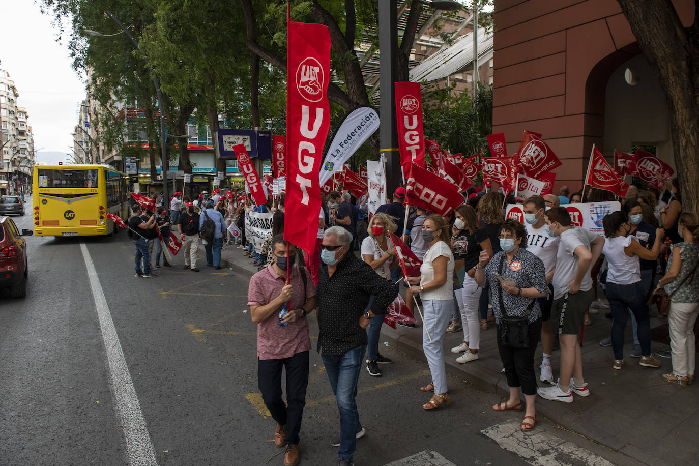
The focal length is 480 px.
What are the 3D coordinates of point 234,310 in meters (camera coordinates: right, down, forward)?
(-2.03, 1.36, 8.41)

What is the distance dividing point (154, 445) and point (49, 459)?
2.62 ft

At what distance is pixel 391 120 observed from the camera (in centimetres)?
788

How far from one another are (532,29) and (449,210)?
7573 millimetres

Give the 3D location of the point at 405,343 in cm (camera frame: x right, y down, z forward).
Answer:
(73, 144, 622)

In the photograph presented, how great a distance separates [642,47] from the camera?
227 inches

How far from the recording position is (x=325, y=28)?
13.6 ft

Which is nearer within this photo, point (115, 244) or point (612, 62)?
point (612, 62)

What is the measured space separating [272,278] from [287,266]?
7.4 inches

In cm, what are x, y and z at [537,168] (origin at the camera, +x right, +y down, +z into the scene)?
(333, -115, 848)

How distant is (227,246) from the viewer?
16.2m

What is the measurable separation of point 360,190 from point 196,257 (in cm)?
457

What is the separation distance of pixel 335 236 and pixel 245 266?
8983mm

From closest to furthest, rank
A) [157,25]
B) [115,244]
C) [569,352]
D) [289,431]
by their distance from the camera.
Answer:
1. [289,431]
2. [569,352]
3. [157,25]
4. [115,244]

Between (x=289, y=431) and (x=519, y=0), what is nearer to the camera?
(x=289, y=431)

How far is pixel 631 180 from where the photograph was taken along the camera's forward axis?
1281 centimetres

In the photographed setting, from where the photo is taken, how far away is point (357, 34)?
825 inches

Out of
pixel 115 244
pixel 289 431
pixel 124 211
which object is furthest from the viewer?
pixel 124 211

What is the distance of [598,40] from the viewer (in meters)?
10.3

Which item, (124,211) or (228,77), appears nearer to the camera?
(228,77)

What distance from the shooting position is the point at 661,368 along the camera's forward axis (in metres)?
5.21

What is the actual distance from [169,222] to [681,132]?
1131 centimetres

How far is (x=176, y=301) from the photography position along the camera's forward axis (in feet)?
29.7
